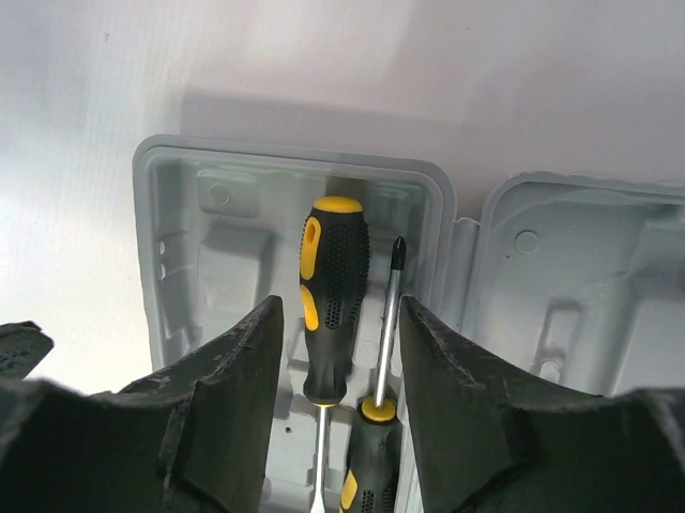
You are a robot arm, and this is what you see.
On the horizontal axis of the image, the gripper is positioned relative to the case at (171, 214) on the right.
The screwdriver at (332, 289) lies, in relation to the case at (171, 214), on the right side of it in the image.
